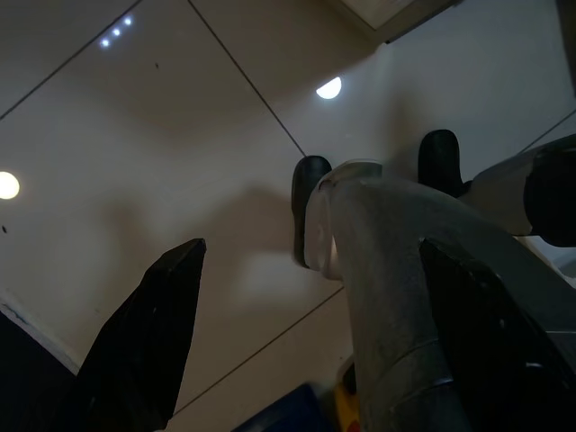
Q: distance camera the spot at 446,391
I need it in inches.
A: 3.7 inches
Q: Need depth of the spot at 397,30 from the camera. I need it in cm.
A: 49.5 centimeters
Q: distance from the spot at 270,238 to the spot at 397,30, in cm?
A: 36.4 centimeters
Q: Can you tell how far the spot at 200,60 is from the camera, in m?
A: 0.561 meters
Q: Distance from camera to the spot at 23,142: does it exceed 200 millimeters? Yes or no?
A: yes
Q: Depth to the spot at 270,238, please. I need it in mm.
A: 621 millimeters
